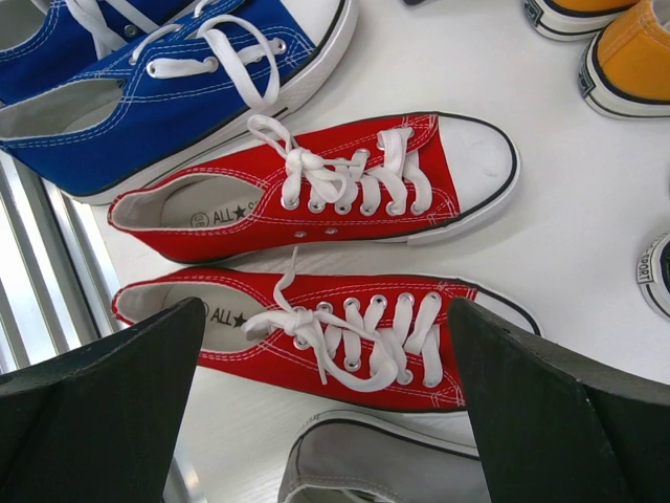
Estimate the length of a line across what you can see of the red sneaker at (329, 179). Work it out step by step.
Real span ≈ 23.6 cm
Edges: (118, 198), (517, 164)
Span in the image = √((517 − 118)² + (198 − 164)²) = 400 px
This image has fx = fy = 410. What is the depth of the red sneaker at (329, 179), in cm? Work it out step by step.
Depth = focal length × real span ÷ span in the image = 410 × 23.6 ÷ 400 = 24.2 cm
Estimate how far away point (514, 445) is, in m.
0.097
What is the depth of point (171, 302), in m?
0.261
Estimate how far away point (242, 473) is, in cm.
27.6
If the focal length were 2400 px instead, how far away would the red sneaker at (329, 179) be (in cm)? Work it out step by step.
Depth = focal length × real span ÷ span in the image = 2400 × 23.6 ÷ 400 = 141.6 cm
